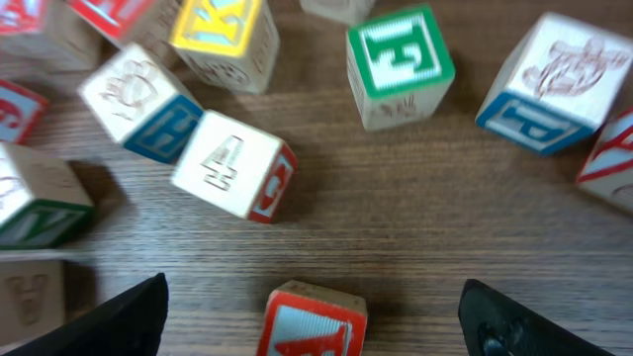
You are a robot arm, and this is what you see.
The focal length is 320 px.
| sideways and up-down gripper shift to the bird-marked cube @ (238, 161) | left 2.5 cm, up 3.1 cm |
| required lateral move for the yellow block | left |
| viewer distance to the bird-marked cube @ (238, 161) | 10.7 cm |
| remaining stroke from the fingertips to the yellow block | 6.2 cm |
| Image up/down needed from the gripper's centerline for the yellow block | up |
